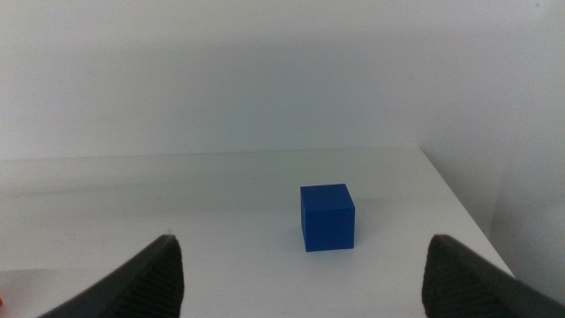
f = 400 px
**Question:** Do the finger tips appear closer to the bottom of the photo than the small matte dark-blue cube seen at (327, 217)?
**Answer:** yes

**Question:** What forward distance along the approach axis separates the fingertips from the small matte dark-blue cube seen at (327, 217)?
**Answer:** 25 centimeters

